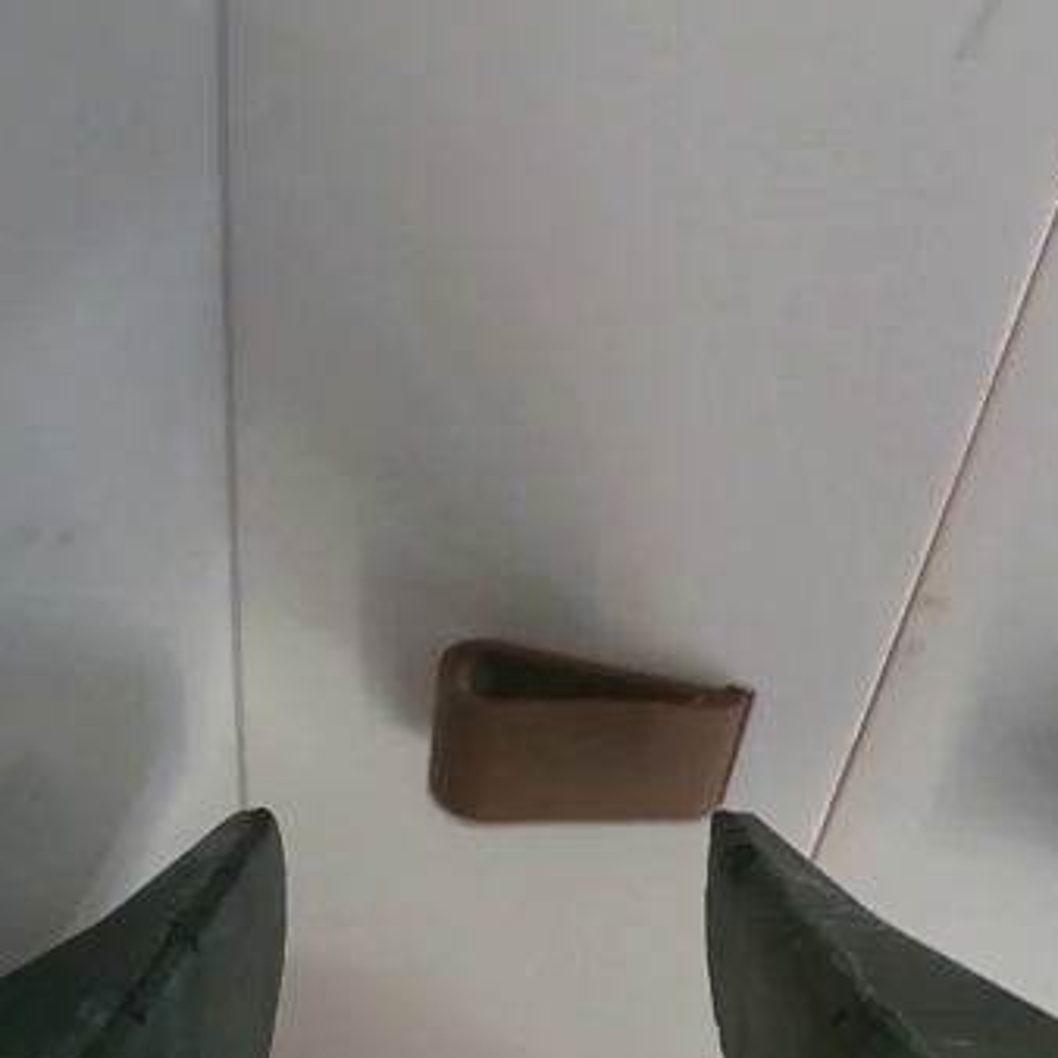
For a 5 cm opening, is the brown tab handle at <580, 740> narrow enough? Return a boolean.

true

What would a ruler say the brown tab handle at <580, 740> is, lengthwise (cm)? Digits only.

3.6

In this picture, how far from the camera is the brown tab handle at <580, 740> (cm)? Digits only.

15.7

